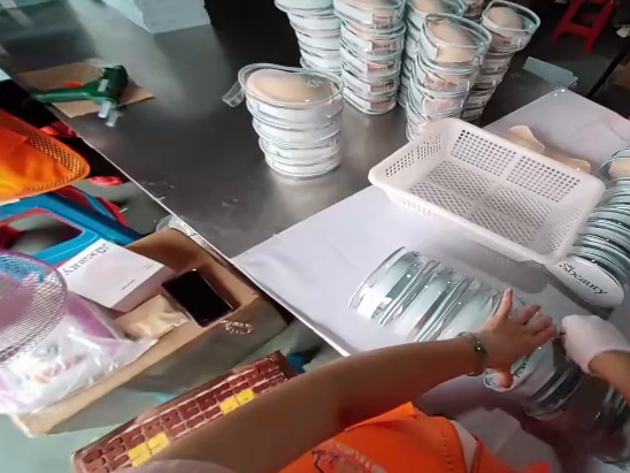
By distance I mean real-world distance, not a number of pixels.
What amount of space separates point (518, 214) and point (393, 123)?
53.5cm

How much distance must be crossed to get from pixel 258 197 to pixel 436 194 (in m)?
0.38

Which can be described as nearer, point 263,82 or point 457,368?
point 457,368

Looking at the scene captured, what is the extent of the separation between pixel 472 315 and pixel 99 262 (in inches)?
34.54

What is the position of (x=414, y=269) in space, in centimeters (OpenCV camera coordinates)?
(14.8, 6.8, 54.7)

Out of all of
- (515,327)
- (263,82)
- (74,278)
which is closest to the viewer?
(515,327)

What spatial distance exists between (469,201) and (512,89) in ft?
2.28

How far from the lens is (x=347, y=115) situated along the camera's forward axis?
103.3cm

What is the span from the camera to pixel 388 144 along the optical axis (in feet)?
3.49

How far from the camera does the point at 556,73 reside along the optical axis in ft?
3.73

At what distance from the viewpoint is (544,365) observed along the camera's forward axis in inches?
17.45

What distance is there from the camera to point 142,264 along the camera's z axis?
1.00 metres

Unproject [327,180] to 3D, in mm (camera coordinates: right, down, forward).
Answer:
(32, -178, 901)

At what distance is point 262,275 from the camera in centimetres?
72.6

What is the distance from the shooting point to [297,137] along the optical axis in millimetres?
743

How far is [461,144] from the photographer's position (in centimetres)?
76.9

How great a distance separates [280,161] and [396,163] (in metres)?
0.25

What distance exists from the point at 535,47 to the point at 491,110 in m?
2.27

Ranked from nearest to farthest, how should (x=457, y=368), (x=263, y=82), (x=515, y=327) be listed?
(x=457, y=368)
(x=515, y=327)
(x=263, y=82)

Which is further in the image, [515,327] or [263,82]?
[263,82]

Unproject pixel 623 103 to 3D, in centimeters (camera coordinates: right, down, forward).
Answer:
(194.2, -114.9, 183.7)

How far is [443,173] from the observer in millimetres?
802

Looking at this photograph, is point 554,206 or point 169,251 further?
point 169,251
